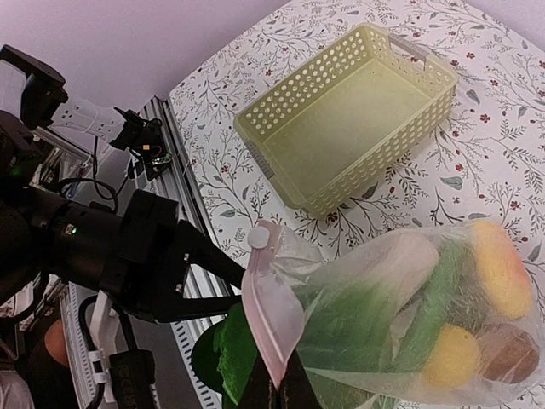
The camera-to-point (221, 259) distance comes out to 190mm.
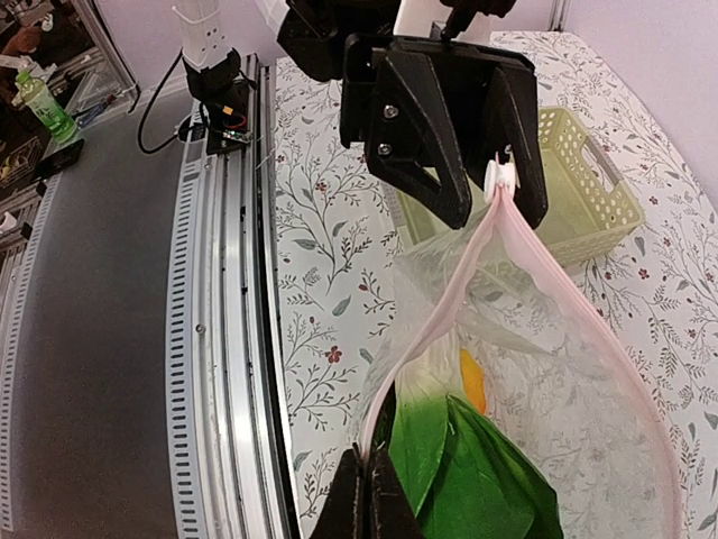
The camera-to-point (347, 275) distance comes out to 454mm.
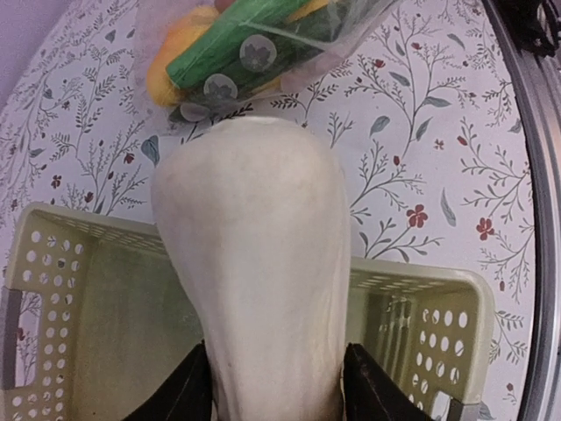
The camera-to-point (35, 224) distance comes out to 163mm.
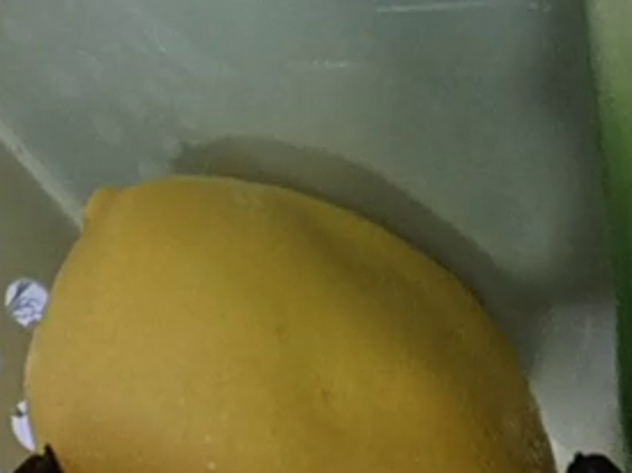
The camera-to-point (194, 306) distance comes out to 90mm.
